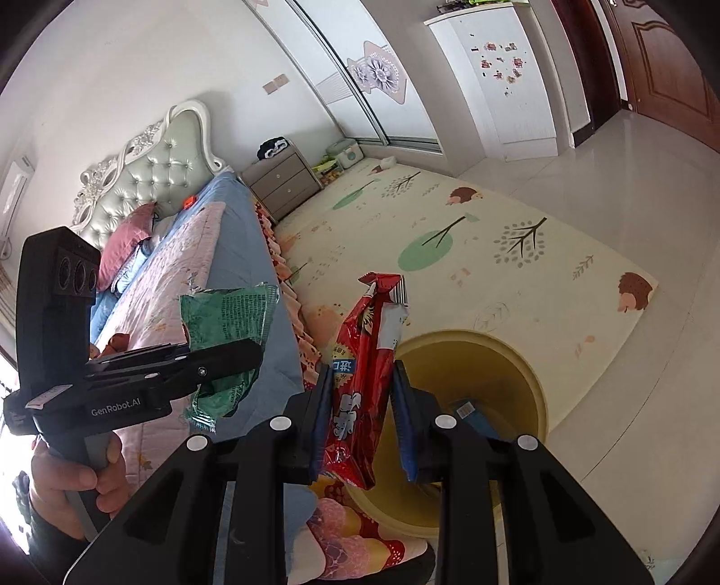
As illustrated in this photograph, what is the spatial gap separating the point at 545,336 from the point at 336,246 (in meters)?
0.924

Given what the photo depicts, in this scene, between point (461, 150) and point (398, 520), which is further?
point (461, 150)

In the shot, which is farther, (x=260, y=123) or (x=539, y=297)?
(x=260, y=123)

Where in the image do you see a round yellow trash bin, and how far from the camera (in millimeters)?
(522,365), 299 millimeters

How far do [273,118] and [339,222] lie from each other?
120.4 cm

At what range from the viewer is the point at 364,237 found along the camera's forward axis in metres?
1.153

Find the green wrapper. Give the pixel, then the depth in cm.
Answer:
(230, 320), 16.3 cm

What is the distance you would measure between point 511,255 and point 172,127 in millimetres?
2193

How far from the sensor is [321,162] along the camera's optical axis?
193.2 centimetres

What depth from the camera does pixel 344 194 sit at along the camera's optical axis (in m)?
1.576

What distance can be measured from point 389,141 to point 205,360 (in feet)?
5.675

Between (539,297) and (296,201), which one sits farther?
(296,201)

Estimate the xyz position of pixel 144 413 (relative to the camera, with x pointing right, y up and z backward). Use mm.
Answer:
(-88, -46, -82)

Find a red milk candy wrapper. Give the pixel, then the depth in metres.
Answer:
(365, 356), 0.112 metres

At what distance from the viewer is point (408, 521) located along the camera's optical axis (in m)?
0.256

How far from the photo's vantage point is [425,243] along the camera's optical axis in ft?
3.092

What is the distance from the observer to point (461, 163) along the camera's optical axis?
1.114 metres

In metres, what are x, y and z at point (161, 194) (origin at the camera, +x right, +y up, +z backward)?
(-1.457, 0.805, -1.554)

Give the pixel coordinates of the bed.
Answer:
[180,288]

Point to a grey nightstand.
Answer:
[284, 182]

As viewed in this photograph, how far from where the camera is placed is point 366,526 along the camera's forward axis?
0.288 meters

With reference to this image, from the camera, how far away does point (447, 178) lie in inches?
45.41
